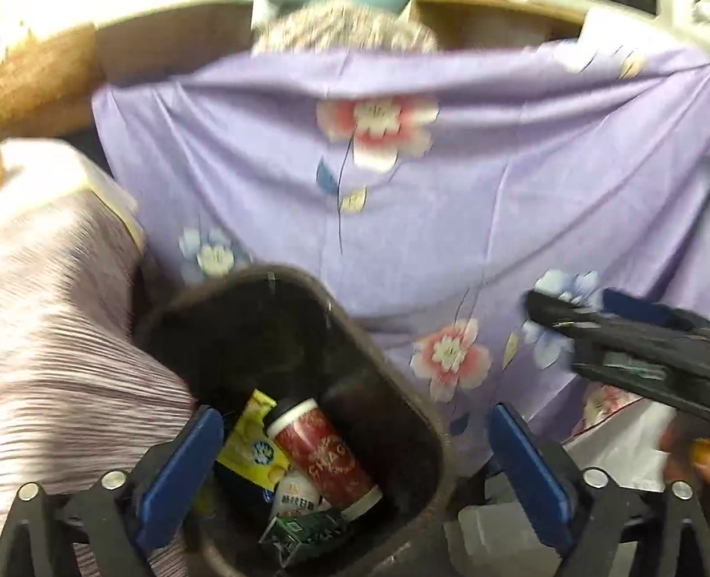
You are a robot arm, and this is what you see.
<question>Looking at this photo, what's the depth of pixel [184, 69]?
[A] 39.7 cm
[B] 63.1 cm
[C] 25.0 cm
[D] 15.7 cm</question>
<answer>[A] 39.7 cm</answer>
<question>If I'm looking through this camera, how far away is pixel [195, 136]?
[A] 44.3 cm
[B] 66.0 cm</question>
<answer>[A] 44.3 cm</answer>
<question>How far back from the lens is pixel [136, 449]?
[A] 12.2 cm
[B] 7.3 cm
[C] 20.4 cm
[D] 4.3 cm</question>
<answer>[A] 12.2 cm</answer>
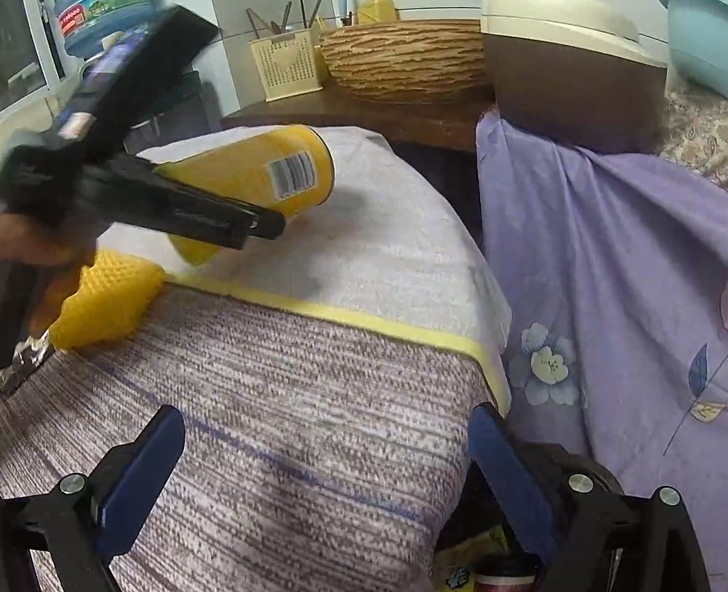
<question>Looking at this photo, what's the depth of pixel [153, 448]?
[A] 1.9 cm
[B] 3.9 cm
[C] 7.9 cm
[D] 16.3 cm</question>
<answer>[C] 7.9 cm</answer>
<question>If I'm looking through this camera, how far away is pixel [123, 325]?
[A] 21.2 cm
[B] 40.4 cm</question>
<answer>[A] 21.2 cm</answer>
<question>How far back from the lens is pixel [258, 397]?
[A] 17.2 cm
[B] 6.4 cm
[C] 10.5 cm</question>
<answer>[A] 17.2 cm</answer>
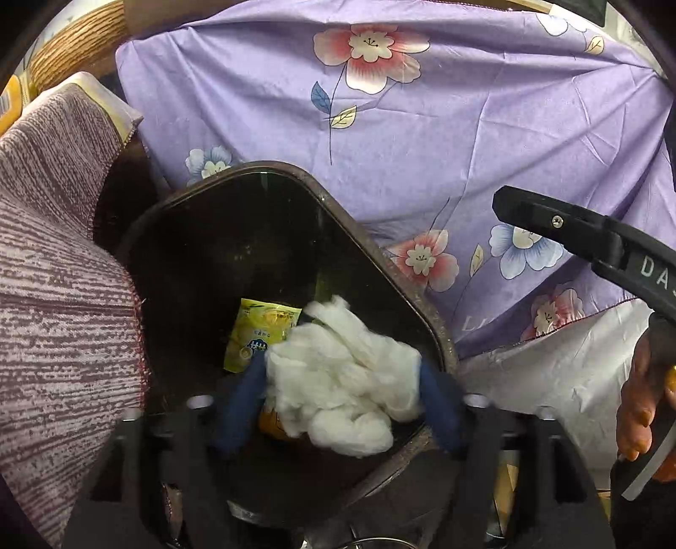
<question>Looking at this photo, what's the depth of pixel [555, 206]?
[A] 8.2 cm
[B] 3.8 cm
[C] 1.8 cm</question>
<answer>[A] 8.2 cm</answer>
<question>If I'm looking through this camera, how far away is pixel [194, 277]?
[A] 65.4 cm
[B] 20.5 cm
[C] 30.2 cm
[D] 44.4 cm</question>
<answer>[C] 30.2 cm</answer>
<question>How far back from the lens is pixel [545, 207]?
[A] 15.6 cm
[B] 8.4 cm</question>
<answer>[B] 8.4 cm</answer>
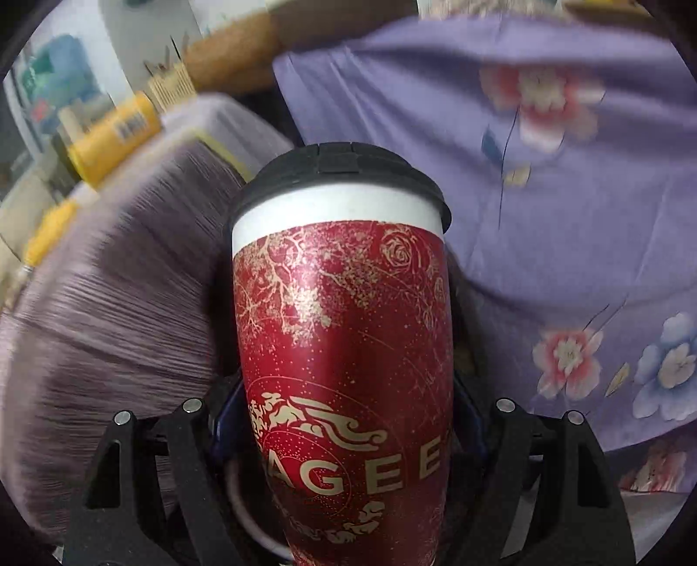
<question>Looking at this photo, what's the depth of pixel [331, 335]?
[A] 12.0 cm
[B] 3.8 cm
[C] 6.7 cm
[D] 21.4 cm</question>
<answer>[C] 6.7 cm</answer>
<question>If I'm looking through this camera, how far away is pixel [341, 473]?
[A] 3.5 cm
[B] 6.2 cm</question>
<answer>[B] 6.2 cm</answer>
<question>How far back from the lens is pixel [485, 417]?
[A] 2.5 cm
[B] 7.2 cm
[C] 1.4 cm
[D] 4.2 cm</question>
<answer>[B] 7.2 cm</answer>
